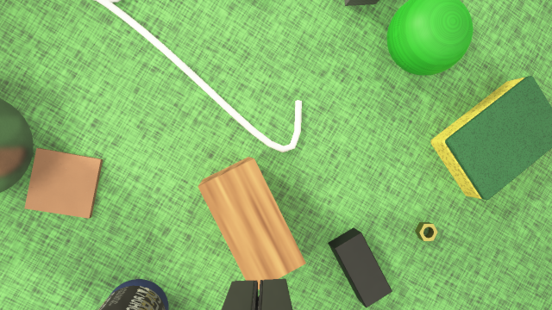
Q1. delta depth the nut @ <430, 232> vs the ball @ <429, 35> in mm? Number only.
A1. 65

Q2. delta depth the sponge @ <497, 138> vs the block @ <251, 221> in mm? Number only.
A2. 63

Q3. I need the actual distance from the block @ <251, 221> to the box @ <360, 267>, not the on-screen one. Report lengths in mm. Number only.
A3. 117

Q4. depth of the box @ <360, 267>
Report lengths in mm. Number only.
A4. 307

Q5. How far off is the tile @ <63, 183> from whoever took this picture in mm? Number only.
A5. 286

